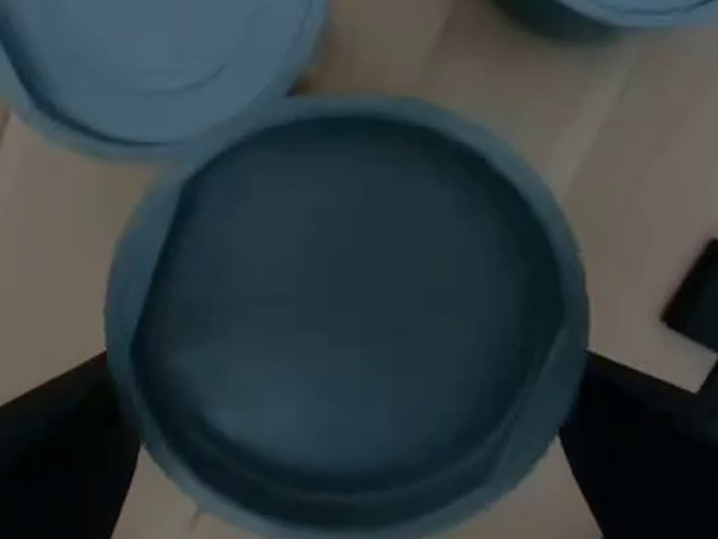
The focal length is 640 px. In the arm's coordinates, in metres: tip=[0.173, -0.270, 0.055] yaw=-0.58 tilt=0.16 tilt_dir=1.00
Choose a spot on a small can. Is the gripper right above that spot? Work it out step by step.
Small can: pixel (346, 310)
Where the gripper would land: (359, 378)
Gap right in the image ≈ -0.003 m
Gap up in the image ≈ 0.015 m
Image right, in the arm's axes = (cos(yaw), sin(yaw)) = (cos(-0.58), sin(-0.58)) = (0.836, -0.548)
Image up, in the arm's axes = (-sin(yaw), cos(yaw)) = (0.548, 0.836)
Move = gap right · image right + gap up · image up = -0.003 · (0.836, -0.548) + 0.015 · (0.548, 0.836) = (0.006, 0.014) m
Goal = tip + move = (0.173, -0.270) + (0.006, 0.014) = (0.179, -0.256) m
Length of the move = √(0.006² + 0.014²) = 0.015 m
Lined up (within 0.02 m)? 0.015 < 0.02, so yes
